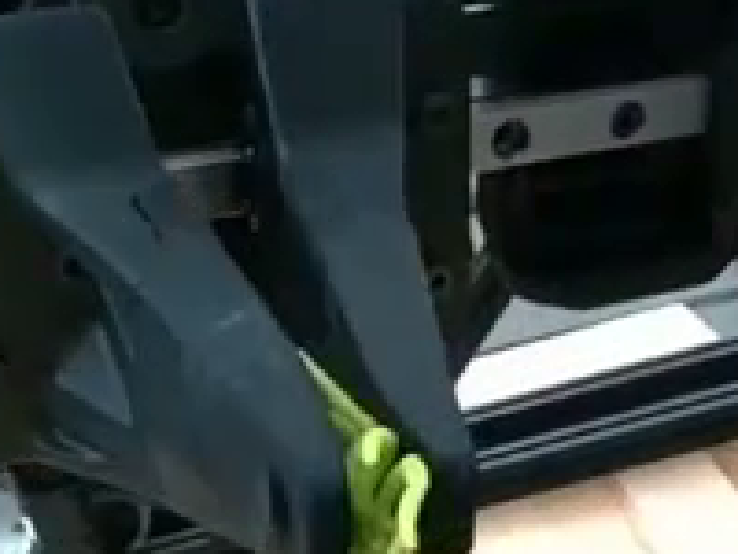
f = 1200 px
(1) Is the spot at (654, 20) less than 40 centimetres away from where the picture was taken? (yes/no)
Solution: Yes
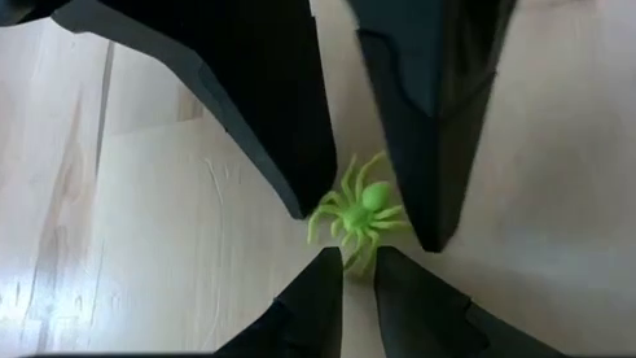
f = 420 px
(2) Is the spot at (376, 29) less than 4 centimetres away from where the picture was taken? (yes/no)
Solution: No
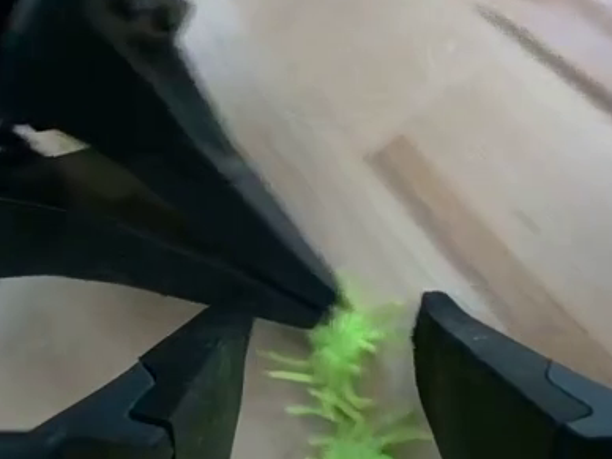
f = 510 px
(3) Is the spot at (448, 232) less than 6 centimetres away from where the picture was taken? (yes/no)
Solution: No
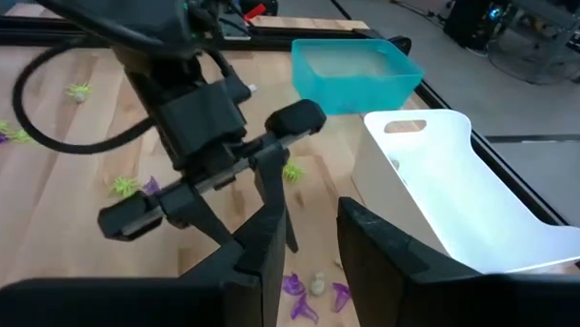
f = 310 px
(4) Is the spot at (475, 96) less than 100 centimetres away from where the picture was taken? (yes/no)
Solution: No
